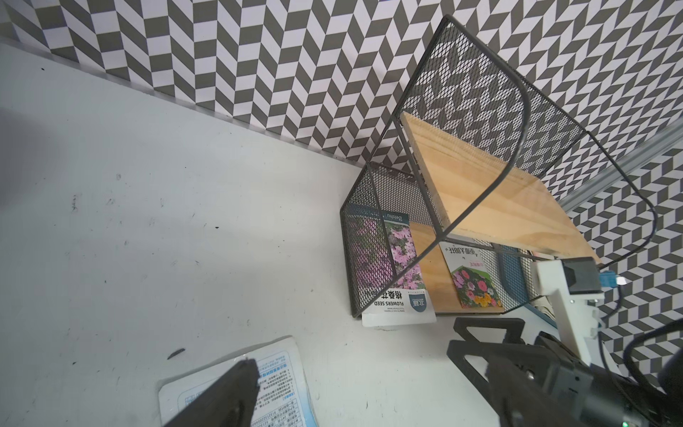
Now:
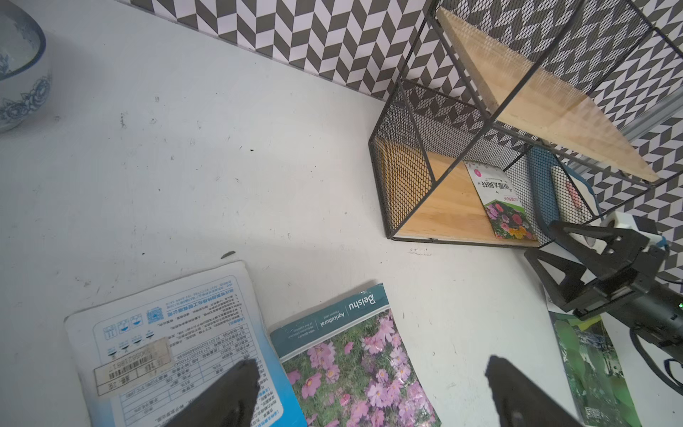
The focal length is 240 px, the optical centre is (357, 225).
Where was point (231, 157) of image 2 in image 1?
[193, 236]
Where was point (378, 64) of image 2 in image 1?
[352, 134]
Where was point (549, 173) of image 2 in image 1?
hidden
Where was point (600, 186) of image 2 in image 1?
hidden
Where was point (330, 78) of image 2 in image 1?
[306, 143]
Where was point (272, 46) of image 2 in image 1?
[250, 115]
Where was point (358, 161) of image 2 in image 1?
[328, 231]
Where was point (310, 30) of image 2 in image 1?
[287, 104]
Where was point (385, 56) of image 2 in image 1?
[359, 128]
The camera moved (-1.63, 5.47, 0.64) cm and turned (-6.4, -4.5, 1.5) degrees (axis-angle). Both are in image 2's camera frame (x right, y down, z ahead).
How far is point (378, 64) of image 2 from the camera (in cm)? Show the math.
Same point in image 1: (352, 134)
Lens distortion: small, but non-square pixels can throw off triangulation
Depth ≈ 41.0 cm
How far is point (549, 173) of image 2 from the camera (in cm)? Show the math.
Same point in image 1: hidden, so can't triangulate
Depth ≈ 56.1 cm
